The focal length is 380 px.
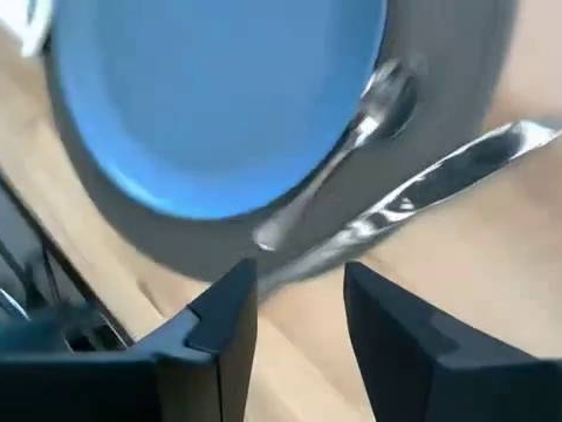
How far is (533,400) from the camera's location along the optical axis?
41 millimetres

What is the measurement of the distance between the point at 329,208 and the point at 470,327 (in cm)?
17.6

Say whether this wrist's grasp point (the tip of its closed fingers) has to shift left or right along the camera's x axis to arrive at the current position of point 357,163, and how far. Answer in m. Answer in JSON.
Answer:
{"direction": "right", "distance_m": 0.039}

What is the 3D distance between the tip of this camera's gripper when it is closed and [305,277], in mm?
153

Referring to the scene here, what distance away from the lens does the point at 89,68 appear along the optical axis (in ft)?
1.03

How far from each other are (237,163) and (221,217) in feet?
0.13

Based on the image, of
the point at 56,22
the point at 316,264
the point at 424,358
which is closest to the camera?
the point at 424,358

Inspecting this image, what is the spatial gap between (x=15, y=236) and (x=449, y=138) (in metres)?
0.44

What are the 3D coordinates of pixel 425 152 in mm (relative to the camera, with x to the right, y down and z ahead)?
(80, -32, 214)

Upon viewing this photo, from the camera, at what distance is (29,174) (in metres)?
0.38

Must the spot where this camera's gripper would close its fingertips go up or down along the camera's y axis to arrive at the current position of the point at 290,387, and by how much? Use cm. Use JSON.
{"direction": "down", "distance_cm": 11.5}

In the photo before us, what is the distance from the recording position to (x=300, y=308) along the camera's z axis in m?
0.27

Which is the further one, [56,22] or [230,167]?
[56,22]

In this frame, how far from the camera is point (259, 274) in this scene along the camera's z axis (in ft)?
0.91

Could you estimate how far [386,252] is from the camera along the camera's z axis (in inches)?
9.29

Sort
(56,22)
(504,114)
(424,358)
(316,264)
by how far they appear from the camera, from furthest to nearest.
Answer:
(56,22) > (316,264) > (504,114) > (424,358)

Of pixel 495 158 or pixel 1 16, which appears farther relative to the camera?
pixel 1 16

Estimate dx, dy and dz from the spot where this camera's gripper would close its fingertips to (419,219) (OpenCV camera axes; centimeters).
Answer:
(7.4, -1.4, 11.4)

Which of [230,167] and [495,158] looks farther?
[230,167]

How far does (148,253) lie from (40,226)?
5.89 inches

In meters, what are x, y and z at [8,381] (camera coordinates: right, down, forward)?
(-0.024, 0.015, 0.033)

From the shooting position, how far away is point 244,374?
7.8 centimetres

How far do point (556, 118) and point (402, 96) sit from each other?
74mm

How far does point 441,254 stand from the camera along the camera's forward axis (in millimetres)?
224

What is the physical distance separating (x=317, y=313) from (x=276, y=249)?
5.3cm

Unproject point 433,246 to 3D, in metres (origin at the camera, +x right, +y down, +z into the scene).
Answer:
(0.089, 0.021, 0.224)

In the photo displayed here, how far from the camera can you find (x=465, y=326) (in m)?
0.07
